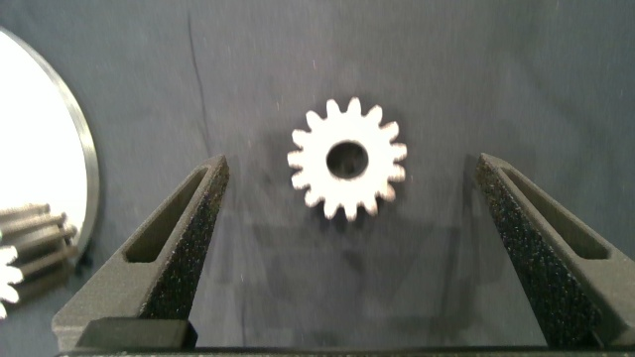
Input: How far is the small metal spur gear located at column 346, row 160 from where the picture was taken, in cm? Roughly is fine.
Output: 13cm.
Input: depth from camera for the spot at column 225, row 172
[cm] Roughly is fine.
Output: 13cm.
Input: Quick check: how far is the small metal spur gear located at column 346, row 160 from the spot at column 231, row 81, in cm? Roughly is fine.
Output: 6cm.
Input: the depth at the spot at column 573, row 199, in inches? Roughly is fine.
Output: 5in.
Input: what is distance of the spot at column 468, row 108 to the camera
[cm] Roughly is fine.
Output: 13cm.
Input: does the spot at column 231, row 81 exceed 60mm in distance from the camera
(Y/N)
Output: Y.
